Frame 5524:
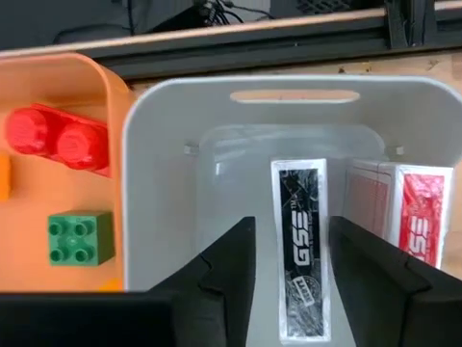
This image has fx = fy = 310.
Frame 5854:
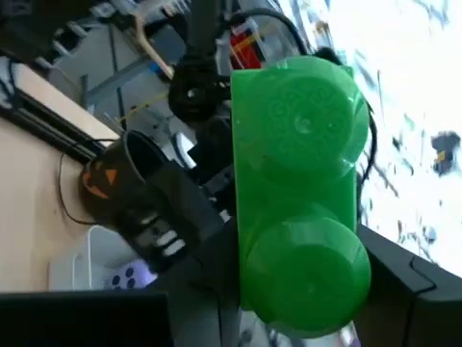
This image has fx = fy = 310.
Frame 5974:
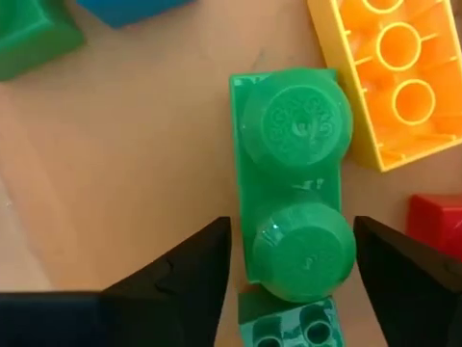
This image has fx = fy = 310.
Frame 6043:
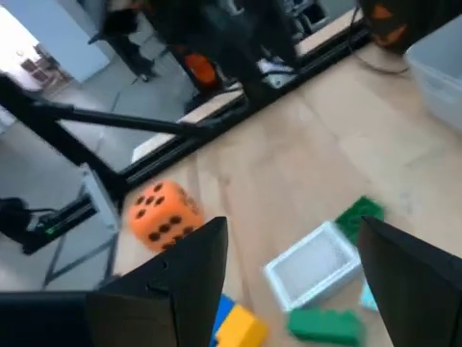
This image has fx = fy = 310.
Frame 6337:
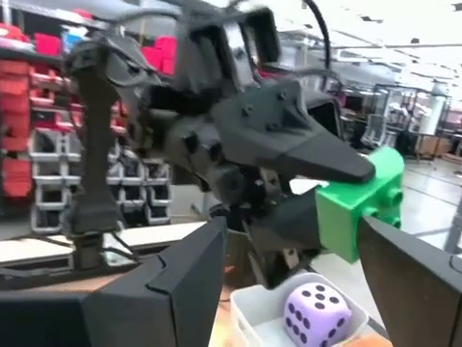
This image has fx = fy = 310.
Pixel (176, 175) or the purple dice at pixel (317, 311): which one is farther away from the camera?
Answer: The purple dice at pixel (317, 311)
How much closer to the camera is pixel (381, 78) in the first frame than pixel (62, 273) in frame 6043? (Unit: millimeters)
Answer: 2186 mm
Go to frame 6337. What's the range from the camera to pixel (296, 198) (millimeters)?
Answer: 201 mm
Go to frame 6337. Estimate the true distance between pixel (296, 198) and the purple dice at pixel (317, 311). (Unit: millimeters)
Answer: 343 mm
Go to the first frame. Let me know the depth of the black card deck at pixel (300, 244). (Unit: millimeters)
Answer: 102 mm
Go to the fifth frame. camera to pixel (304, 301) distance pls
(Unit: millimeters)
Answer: 488 mm
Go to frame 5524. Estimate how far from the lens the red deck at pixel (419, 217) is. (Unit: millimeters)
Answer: 101 mm
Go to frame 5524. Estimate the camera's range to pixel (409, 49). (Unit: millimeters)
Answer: 167 mm
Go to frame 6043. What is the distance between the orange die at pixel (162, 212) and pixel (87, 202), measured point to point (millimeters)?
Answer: 382 mm
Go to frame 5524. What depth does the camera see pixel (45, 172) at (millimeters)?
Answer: 225 mm
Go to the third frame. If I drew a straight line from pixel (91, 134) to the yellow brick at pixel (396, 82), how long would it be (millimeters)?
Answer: 101 mm
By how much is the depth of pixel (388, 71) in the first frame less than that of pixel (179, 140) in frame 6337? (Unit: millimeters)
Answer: 61 mm
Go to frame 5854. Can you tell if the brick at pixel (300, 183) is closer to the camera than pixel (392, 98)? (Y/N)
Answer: Y
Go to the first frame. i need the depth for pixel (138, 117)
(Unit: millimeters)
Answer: 134 mm
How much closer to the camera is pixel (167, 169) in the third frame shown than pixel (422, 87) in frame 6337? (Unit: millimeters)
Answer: 4754 mm
